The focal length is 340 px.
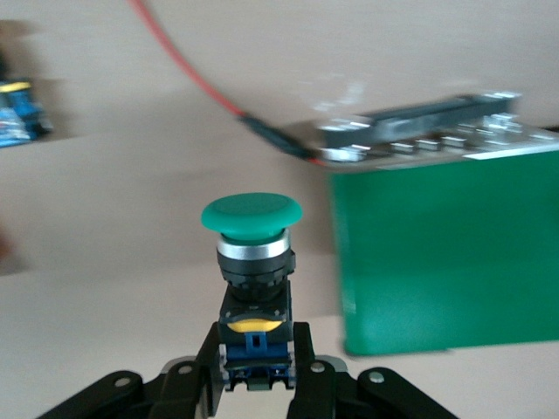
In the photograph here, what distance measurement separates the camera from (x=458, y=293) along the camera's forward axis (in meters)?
0.228

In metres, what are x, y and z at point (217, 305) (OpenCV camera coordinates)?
(-0.063, 0.090, 0.328)

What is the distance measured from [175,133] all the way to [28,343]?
293 millimetres

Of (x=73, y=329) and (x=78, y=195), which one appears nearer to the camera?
(x=78, y=195)

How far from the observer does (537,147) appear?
0.184m

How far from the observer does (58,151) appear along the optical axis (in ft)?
0.864

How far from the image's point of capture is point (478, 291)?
0.742 feet

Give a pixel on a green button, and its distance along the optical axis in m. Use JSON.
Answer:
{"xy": [251, 262], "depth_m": 0.120}

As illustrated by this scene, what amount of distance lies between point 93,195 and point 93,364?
20.9 cm

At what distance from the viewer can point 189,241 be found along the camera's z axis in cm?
29.6

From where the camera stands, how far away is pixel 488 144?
0.642ft

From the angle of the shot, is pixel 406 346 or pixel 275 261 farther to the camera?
pixel 406 346

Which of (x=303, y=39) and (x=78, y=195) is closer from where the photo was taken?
(x=303, y=39)

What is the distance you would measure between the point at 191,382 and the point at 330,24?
0.719ft

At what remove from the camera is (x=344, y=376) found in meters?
0.120

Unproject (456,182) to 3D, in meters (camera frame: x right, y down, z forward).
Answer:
(0.100, -0.018, 0.194)

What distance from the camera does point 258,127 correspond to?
24.8 cm

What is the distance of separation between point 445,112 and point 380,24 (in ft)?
0.244
